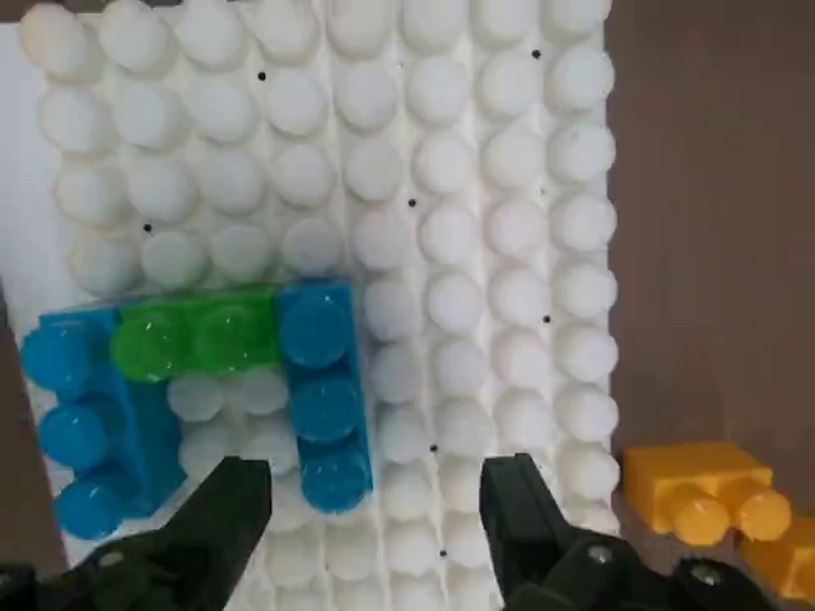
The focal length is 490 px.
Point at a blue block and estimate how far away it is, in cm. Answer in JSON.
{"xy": [315, 312], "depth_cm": 18.8}
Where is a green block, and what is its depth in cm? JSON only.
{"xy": [219, 331], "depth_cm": 18.7}
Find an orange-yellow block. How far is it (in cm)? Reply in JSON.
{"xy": [692, 490], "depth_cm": 24.7}
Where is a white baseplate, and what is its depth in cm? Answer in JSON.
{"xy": [414, 149], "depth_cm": 22.3}
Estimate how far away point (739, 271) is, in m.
0.271
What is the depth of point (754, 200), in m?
0.264
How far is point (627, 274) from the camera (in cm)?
26.7
